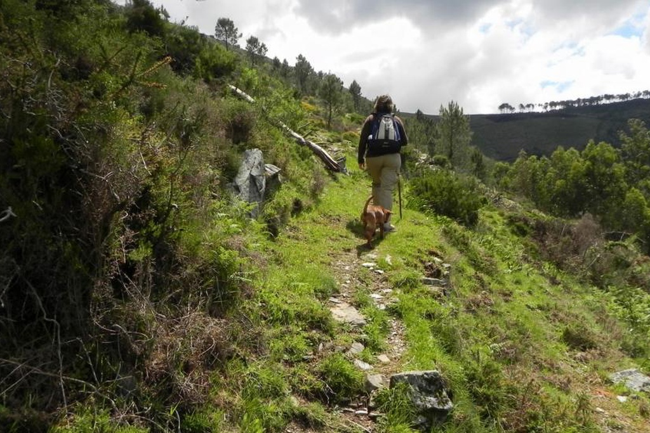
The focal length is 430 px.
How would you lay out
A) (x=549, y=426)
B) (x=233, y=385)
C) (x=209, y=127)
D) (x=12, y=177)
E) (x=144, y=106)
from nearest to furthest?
(x=12, y=177) < (x=233, y=385) < (x=549, y=426) < (x=144, y=106) < (x=209, y=127)

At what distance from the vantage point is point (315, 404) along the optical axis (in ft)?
11.2

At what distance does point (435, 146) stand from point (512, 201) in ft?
65.8

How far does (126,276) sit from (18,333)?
2.26ft

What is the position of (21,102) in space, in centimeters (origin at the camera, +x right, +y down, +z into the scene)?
(-196, -74, 280)

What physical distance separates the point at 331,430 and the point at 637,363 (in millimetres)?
6094

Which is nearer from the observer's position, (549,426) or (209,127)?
(549,426)

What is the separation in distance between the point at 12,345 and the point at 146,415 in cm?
88

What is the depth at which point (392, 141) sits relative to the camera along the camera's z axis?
7.57 m

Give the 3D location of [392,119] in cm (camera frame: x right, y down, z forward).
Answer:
(119, -171, 761)

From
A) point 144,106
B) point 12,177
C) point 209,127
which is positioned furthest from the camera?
point 209,127

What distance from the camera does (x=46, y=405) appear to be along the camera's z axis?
2.41 metres

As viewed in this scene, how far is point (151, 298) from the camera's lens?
322cm

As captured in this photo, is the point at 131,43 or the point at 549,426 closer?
the point at 549,426

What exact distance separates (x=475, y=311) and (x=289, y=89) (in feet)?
37.3

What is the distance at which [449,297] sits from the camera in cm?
602

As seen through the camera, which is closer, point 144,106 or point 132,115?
point 132,115

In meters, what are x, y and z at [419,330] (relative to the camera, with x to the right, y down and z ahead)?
(1.05, 1.27, 4.79)

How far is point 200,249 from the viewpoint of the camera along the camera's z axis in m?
3.78

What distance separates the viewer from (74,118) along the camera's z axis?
296cm

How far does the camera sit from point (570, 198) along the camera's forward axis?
39562mm

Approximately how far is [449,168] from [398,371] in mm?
27305

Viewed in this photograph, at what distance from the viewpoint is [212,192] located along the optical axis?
601 cm
